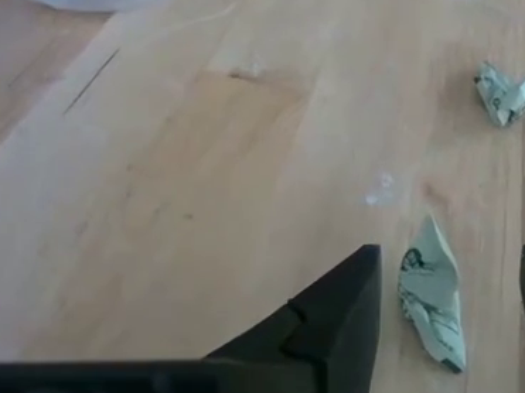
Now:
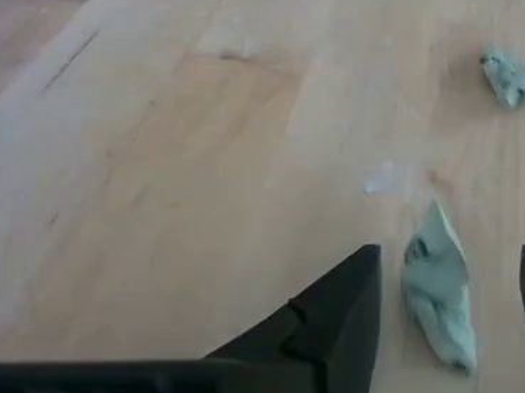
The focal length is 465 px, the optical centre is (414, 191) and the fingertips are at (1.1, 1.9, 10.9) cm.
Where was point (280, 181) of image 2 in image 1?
[288, 194]
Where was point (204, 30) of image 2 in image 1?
[216, 49]
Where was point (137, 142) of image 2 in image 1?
[156, 157]
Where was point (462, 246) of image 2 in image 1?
[454, 256]
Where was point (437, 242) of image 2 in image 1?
[432, 252]
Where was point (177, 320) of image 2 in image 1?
[190, 324]
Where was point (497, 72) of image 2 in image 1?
[489, 92]
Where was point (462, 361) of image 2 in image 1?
[452, 362]
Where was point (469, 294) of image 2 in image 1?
[460, 300]
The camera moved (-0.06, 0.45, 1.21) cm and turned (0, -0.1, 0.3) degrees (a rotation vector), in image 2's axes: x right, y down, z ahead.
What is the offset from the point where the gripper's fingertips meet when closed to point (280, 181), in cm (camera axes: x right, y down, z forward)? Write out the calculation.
Match in image 1: (288, 194)
Lens distortion: small
Corrected for the turn = (288, 194) rotated by (0, 0.1, -0.3) degrees = (289, 195)
Shift in y = 195 - 181 = 14 px
Pixels from centre = 195 - 191 = 4 px
Depth = (focal length * move down - pixels from centre * move ahead) / shift = (465 * 0.45 - 4 * 1.21) / 14 = (209.25 - 4.84) / 14 = 204.41 / 14 = 14.6 cm
Right of the camera = (x - centre x) * depth / focal length = (280 - 414) * 14.6 / 465 = -4.2 cm
Down from the camera = (y - centre y) * depth / focal length = (181 - 191) * 14.6 / 465 = -0.3 cm
Offset = (right, down, depth) - fingertips = (-4.2, -0.3, 14.6) - (1.1, 1.9, 10.9) = (-5.3, -2.2, 3.7) cm
Between the fingers? no
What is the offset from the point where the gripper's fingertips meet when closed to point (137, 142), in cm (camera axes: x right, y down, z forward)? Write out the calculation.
Match in image 1: (156, 157)
Lens distortion: small
Corrected for the turn = (156, 157) rotated by (0, 0.1, -0.3) degrees = (157, 158)
Shift in x = 157 - 137 = 20 px
Pixels from centre = 157 - 414 = -257 px
Depth = (focal length * move right - pixels from centre * move ahead) / shift = (465 * (-0.06) - (-257) * 1.21) / 20 = (-27.9 - (-310.97)) / 20 = 283.07 / 20 = 14.2 cm
Right of the camera = (x - centre x) * depth / focal length = (137 - 414) * 14.2 / 465 = -8.5 cm
Down from the camera = (y - centre y) * depth / focal length = (142 - 191) * 14.2 / 465 = -1.5 cm
Offset = (right, down, depth) - fingertips = (-8.5, -1.5, 14.2) - (1.1, 1.9, 10.9) = (-9.6, -3.4, 3.3) cm
Between the fingers? no
